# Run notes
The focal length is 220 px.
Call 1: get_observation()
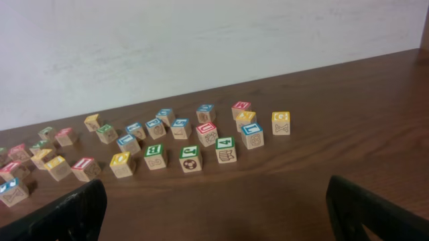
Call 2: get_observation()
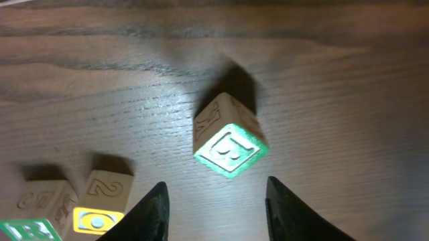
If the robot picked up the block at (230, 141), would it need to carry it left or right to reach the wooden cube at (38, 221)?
left
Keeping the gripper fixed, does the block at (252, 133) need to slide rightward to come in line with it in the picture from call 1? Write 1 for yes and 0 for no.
0
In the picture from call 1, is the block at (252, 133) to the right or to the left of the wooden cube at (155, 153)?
right
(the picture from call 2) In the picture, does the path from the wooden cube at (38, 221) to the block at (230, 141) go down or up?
up
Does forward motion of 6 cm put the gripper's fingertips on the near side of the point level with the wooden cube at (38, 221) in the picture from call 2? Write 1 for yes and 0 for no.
0
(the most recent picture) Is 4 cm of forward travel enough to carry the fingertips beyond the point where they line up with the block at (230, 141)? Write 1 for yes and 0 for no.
1
